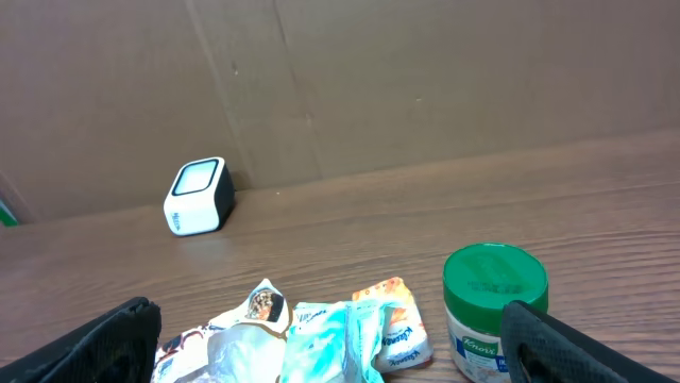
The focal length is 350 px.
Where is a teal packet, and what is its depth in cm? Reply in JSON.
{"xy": [334, 345], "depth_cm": 22.3}
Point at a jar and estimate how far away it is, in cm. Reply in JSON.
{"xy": [494, 275], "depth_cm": 22.8}
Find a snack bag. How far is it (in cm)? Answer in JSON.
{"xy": [407, 350], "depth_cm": 26.4}
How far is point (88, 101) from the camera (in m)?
0.68
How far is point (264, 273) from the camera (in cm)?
43.0
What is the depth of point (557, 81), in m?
0.53
